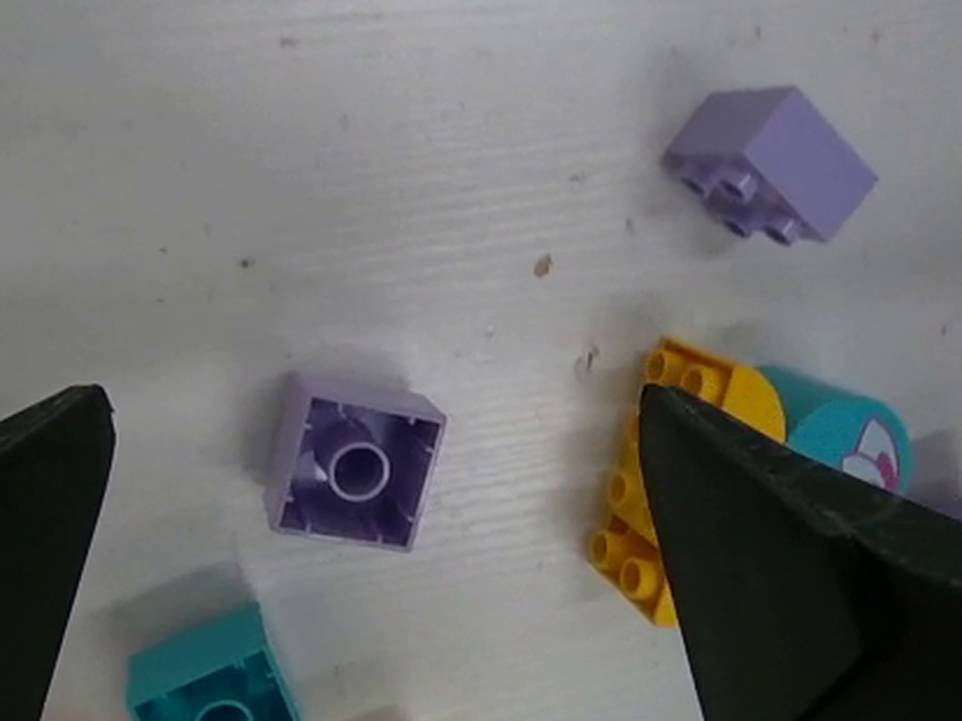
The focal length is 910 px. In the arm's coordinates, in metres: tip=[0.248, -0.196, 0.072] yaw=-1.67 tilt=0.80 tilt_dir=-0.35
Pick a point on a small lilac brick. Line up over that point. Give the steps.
Small lilac brick: at (354, 445)
Where the gripper would land: (311, 346)
Offset right in the image ≈ 0.006 m
Offset up in the image ≈ -0.019 m
Image right, in the arm's axes = (cos(yaw), sin(yaw)) = (cos(-1.67), sin(-1.67)) = (-0.099, -0.995)
Image up, in the arm's axes = (-sin(yaw), cos(yaw)) = (0.995, -0.099)
Move = offset right × image right + offset up × image up = 0.006 × (-0.099, -0.995) + (-0.019) × (0.995, -0.099) = (-0.019, -0.004) m
New position = tip + move = (0.248, -0.196) + (-0.019, -0.004) = (0.229, -0.200) m
Length of the move = √((-0.019)² + (-0.004)²) = 0.019 m
Lined up already (within 0.02 m)? 0.019 < 0.02, so yes
